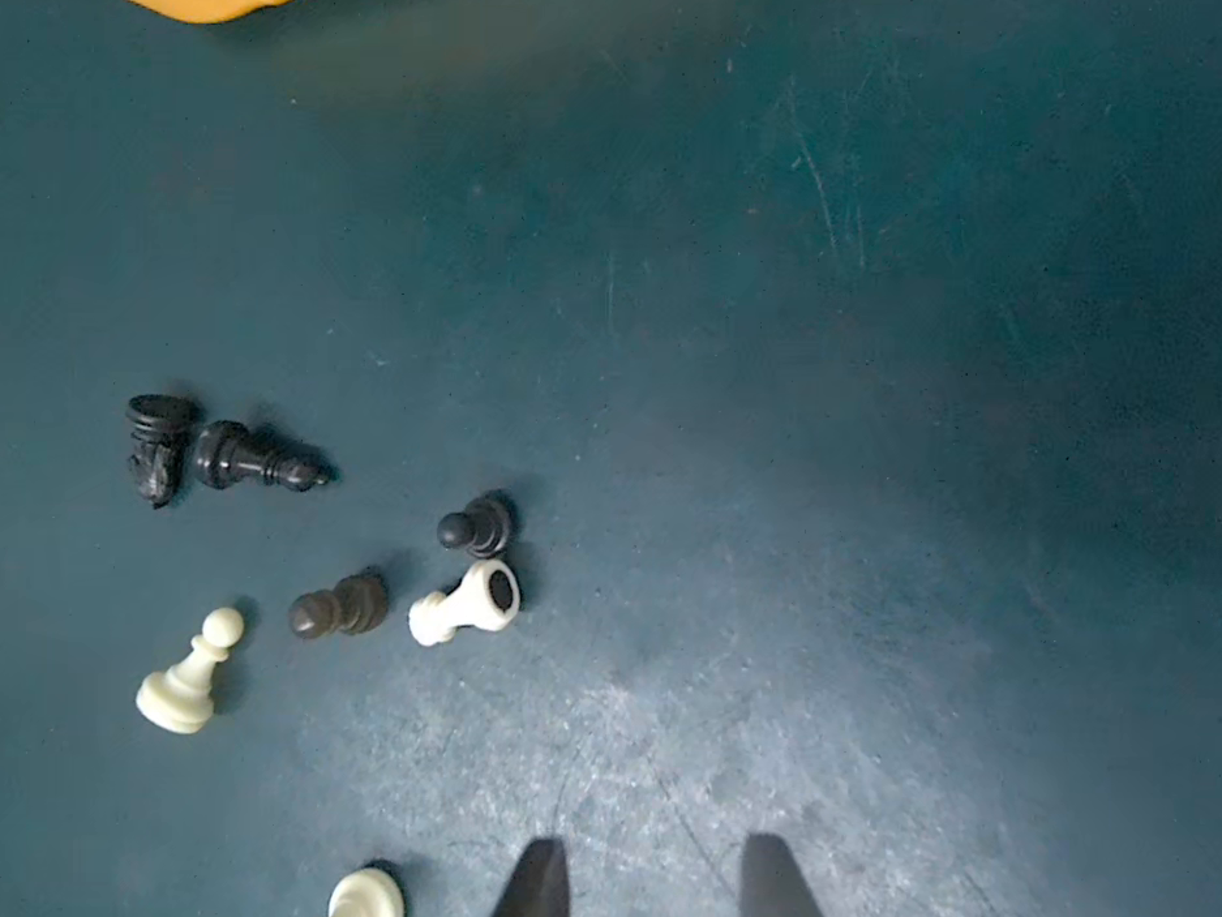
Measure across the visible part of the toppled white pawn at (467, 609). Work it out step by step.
True size ≈ 3.1 cm
Opposite edges: (418, 642), (515, 578)
Apparent size = √((515 - 418)² + (642 - 578)²) = 116 px
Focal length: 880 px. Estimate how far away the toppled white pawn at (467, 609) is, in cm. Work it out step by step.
Distance from the camera = focal length · true size / apparent size = 880 · 3.1 / 116 = 23.5 cm
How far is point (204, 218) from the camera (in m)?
0.294
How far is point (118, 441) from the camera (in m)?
0.298
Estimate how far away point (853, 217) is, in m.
0.224
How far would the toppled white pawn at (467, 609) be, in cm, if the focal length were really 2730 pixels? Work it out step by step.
Distance from the camera = focal length · true size / apparent size = 2730 · 3.1 / 116 = 73.0 cm
